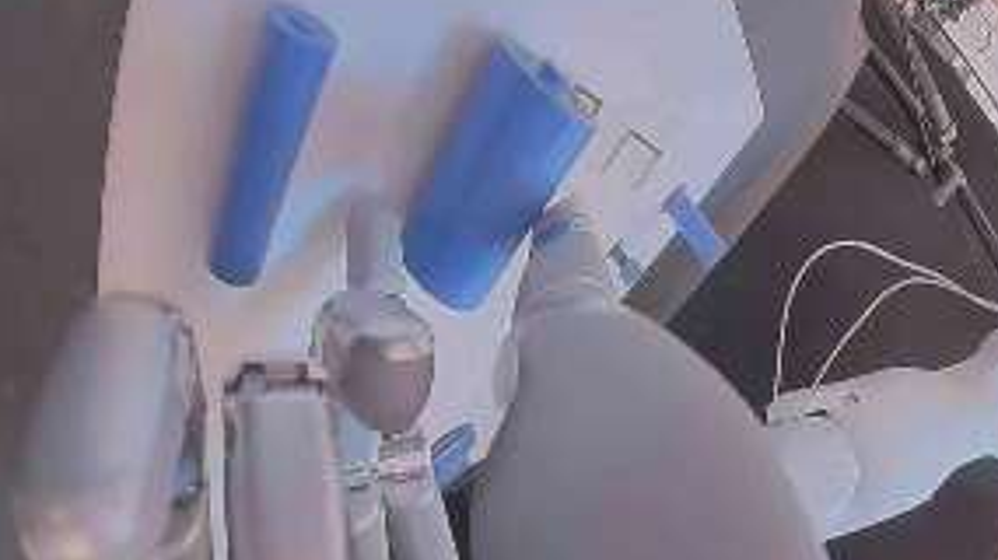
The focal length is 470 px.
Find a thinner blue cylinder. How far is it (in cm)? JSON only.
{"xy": [295, 50], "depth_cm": 7.3}
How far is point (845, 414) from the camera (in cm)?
33.8
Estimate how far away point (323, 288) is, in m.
0.146
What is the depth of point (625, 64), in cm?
16.3
